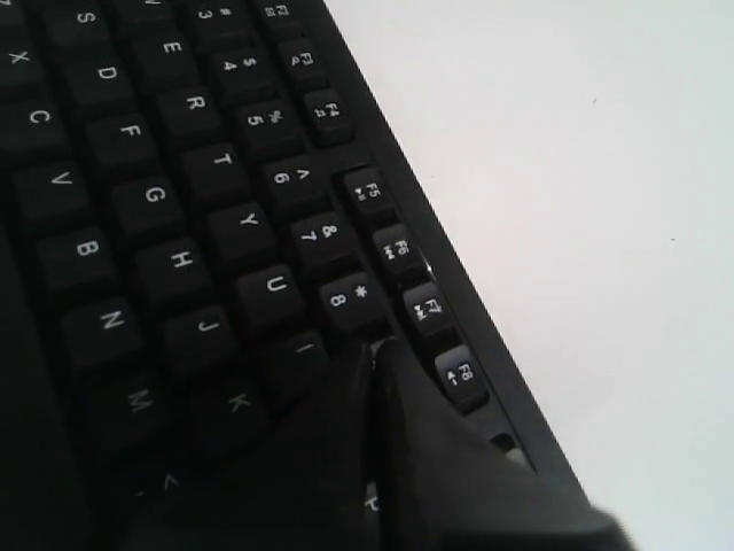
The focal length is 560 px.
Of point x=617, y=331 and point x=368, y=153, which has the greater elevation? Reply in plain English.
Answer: The one that's higher is point x=368, y=153.
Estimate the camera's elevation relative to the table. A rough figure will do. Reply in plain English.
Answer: The camera is 16 centimeters above the table.
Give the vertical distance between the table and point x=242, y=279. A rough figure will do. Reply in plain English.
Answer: Measured up from the table, point x=242, y=279 is at 3 centimeters.
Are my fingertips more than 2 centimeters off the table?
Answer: yes
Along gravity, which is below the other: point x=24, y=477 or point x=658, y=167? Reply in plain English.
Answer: The one that's lower is point x=658, y=167.
